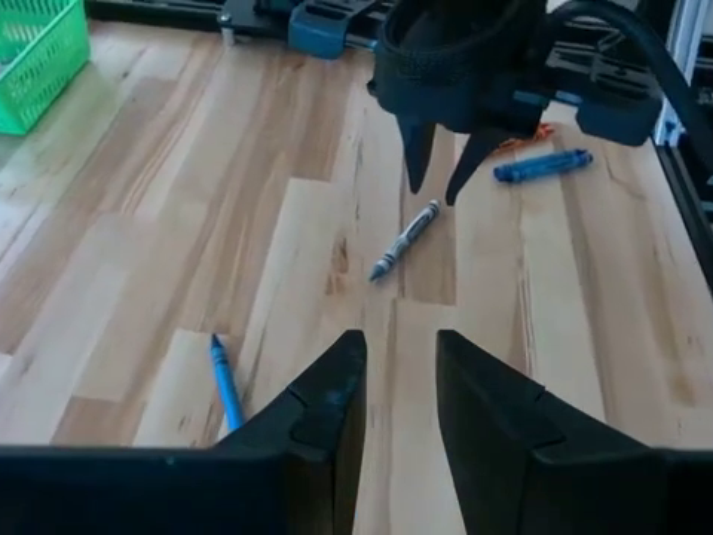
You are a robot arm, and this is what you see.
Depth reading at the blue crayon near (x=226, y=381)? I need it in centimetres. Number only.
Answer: 27.8
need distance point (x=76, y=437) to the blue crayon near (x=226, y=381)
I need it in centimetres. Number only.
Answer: 8.3
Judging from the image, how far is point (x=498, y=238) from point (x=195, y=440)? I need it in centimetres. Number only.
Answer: 24.6
